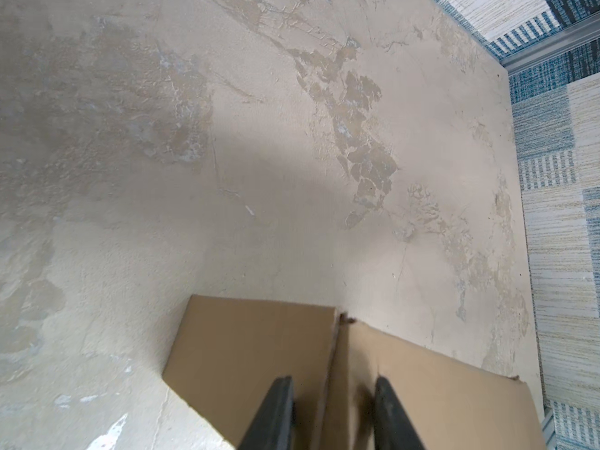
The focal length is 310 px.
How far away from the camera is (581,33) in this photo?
566mm

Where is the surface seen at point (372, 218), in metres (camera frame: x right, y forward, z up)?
(0.082, 0.335, 0.007)

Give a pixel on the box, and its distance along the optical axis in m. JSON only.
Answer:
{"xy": [251, 349], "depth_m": 0.130}

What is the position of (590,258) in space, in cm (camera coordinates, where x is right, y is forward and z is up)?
(59.4, 56.9, -6.4)

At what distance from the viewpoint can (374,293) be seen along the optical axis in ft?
1.067

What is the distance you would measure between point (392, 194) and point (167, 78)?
253 mm

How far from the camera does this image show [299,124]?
11.34 inches

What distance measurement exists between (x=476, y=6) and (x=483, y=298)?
0.493 meters

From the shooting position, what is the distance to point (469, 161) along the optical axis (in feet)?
1.618

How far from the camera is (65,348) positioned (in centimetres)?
18.1

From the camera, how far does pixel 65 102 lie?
191mm

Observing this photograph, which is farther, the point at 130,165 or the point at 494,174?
the point at 494,174

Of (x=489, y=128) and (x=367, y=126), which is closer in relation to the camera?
(x=367, y=126)

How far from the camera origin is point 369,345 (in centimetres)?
9.8

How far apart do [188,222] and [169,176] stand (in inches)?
1.25

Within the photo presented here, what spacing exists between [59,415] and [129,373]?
33 millimetres

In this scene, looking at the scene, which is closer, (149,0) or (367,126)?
(149,0)

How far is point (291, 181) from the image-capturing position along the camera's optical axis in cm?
27.7
